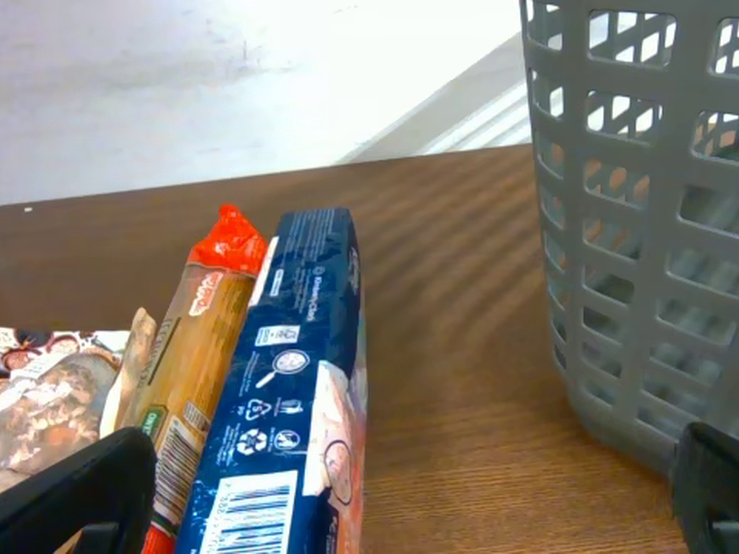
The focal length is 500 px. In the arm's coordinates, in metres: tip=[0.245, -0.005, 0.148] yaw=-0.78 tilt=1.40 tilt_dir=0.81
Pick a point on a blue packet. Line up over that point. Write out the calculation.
Blue packet: pixel (282, 416)
Going straight down, the gripper lands: below the picture
Offset right in the picture ≈ -0.073 m
Offset up in the picture ≈ 0.084 m
Picture right, in the arm's axes = (cos(yaw), sin(yaw)) = (cos(-0.78), sin(-0.78)) = (0.711, -0.703)
Picture up, in the arm's axes = (-sin(yaw), cos(yaw)) = (0.703, 0.711)
Move = offset right · picture right + offset up · picture up = -0.073 · (0.711, -0.703) + 0.084 · (0.703, 0.711) = (0.007, 0.111) m
Goal = tip + move = (0.245, -0.005) + (0.007, 0.111) = (0.252, 0.106) m
Length of the move = √(0.007² + 0.111²) = 0.111 m
Lined up already (within 0.02 m)? 0.111 ≥ 0.02, so no
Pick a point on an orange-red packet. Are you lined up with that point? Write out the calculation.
Orange-red packet: pixel (188, 354)
Going straight down, the gripper lands: below the picture
Offset right in the picture ≈ -0.141 m
Offset up in the picture ≈ 0.137 m
Picture right, in the arm's axes = (cos(yaw), sin(yaw)) = (cos(-0.78), sin(-0.78)) = (0.711, -0.703)
Picture up, in the arm's axes = (-sin(yaw), cos(yaw)) = (0.703, 0.711)
Move = offset right · picture right + offset up · picture up = -0.141 · (0.711, -0.703) + 0.137 · (0.703, 0.711) = (-0.004, 0.197) m
Goal = tip + move = (0.245, -0.005) + (-0.004, 0.197) = (0.241, 0.192) m
Length of the move = √((-0.004)² + 0.197²) = 0.197 m
Lined up (within 0.02 m)? 0.197 ≥ 0.02, so no
